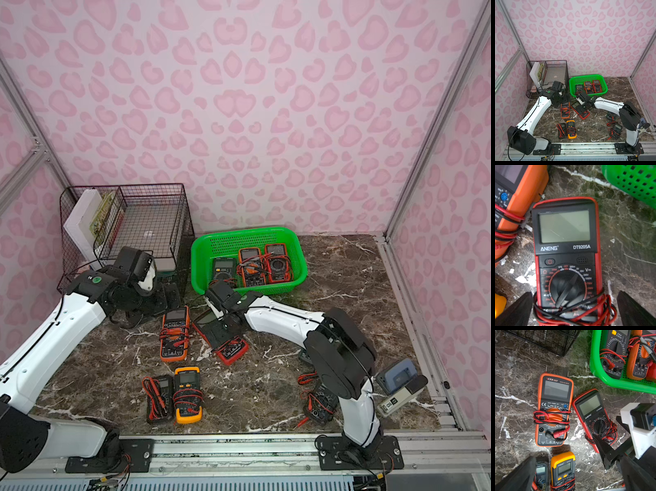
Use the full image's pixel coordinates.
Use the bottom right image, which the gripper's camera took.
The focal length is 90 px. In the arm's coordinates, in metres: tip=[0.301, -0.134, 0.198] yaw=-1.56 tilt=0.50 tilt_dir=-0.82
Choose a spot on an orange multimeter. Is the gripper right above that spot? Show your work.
Orange multimeter: pixel (554, 407)
Where the gripper would land: (558, 425)
Error right in the image ≈ -0.008 m
Error up in the image ≈ 0.039 m
Image right, in the arm's axes = (cos(yaw), sin(yaw)) = (cos(-1.56), sin(-1.56)) = (0.011, -1.000)
Image up, in the arm's axes = (-sin(yaw), cos(yaw)) = (1.000, 0.011)
Move = error right × image right + error up × image up = -0.008 × (0.011, -1.000) + 0.039 × (1.000, 0.011) = (0.039, 0.008) m
Target = tip + move = (0.301, -0.134) + (0.039, 0.008) = (0.340, -0.126) m
Length of the move = √(0.039² + 0.008²) = 0.040 m
Lined up (within 0.02 m)? 0.040 ≥ 0.02, so no
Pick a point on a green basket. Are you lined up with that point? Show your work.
Green basket: pixel (633, 387)
Where the gripper would land: (558, 425)
Error right in the image ≈ 0.170 m
Error up in the image ≈ 0.083 m
Image right, in the arm's axes = (cos(yaw), sin(yaw)) = (cos(-1.56), sin(-1.56)) = (0.011, -1.000)
Image up, in the arm's axes = (-sin(yaw), cos(yaw)) = (1.000, 0.011)
Move = error right × image right + error up × image up = 0.170 × (0.011, -1.000) + 0.083 × (1.000, 0.011) = (0.085, -0.169) m
Target = tip + move = (0.301, -0.134) + (0.085, -0.169) = (0.386, -0.303) m
Length of the move = √(0.085² + (-0.169)²) = 0.189 m
Lined up (within 0.02 m)? 0.189 ≥ 0.02, so no
